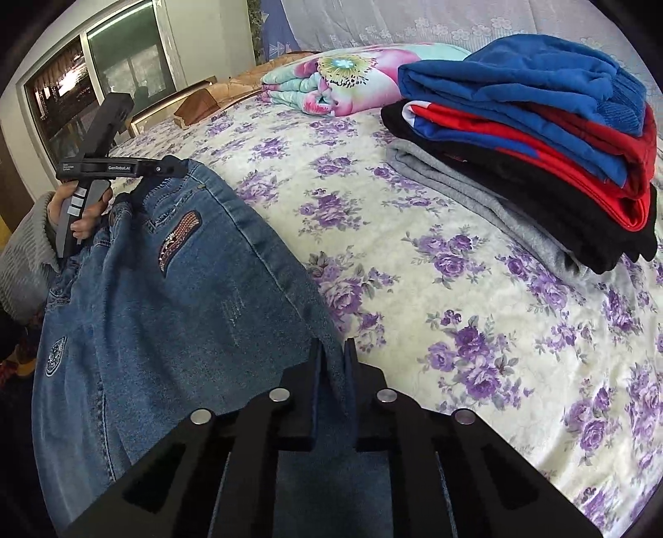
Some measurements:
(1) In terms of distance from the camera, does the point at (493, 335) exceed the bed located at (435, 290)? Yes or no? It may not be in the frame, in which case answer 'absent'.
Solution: no
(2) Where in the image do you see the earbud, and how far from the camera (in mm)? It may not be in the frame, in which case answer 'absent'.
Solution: absent
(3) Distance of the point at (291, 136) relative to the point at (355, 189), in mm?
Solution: about 156 mm
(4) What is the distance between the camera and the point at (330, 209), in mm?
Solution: about 212 mm
